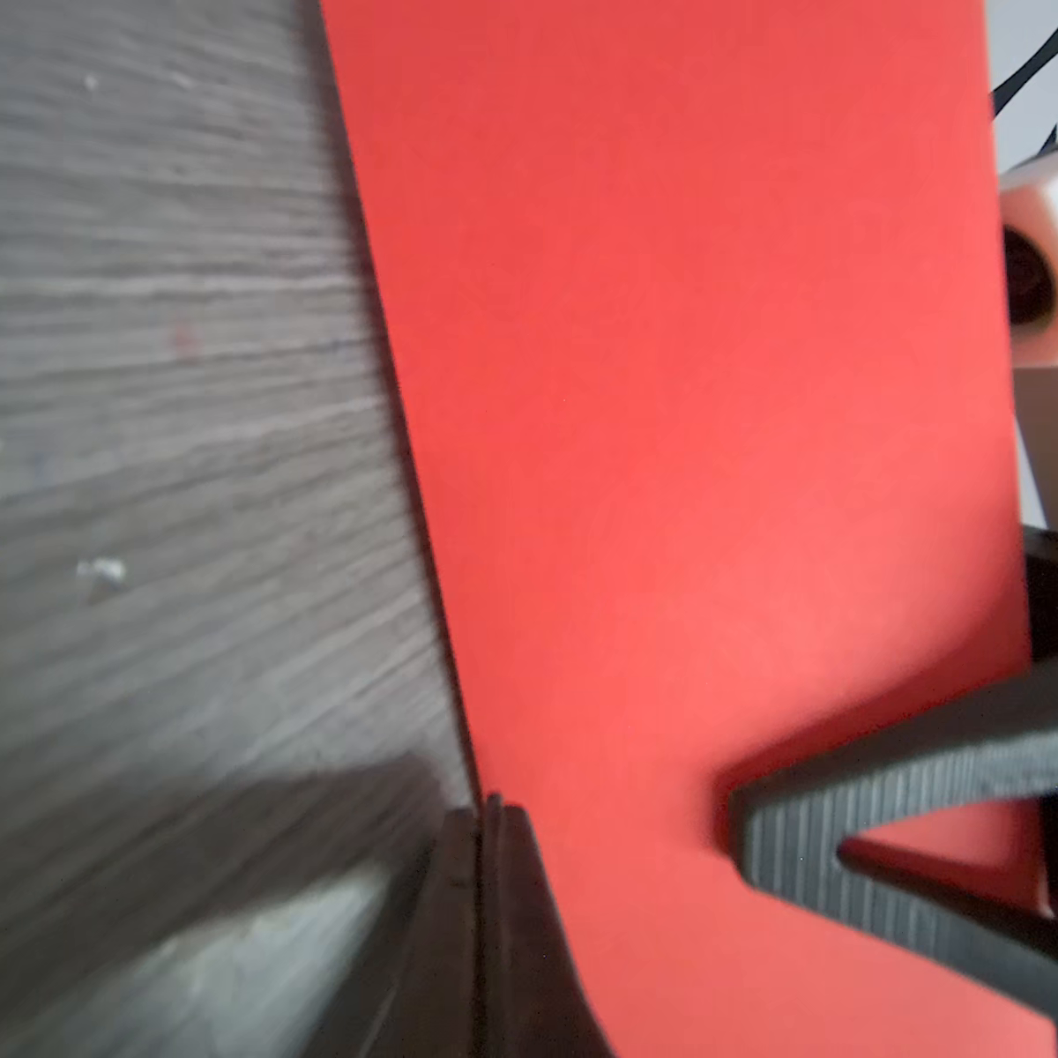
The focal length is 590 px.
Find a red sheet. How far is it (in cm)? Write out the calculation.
Location: (684, 211)
Edge pixels: (433, 545), (1016, 506)
Size in pixels = sqrt((1016 - 433)^2 + (545 - 506)^2) = 584 px
Physical size ≈ 8.5 cm
Depth = focal length * physical size / size in pixels = 590 * 8.5 / 584 = 8.6 cm
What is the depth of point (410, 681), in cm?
9.2
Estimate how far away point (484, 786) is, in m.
0.097
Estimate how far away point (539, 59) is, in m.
0.076
